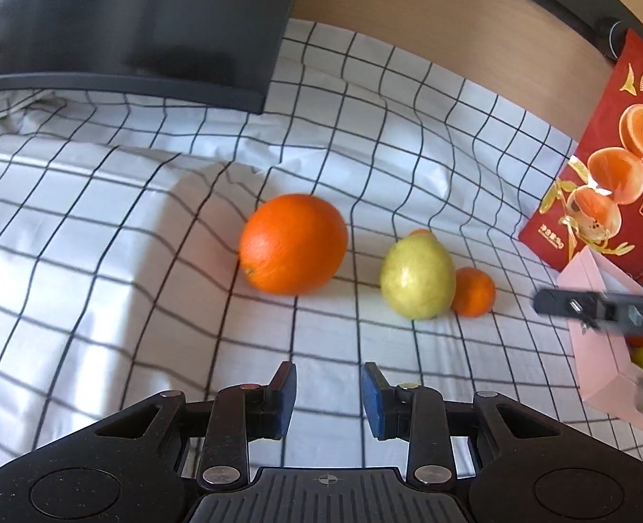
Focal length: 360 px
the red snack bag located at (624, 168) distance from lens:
32.2 cm
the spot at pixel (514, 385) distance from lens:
26.0 cm
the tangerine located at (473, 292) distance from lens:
28.4 cm
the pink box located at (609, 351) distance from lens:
25.6 cm
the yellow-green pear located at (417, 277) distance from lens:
25.1 cm
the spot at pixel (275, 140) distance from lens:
35.8 cm
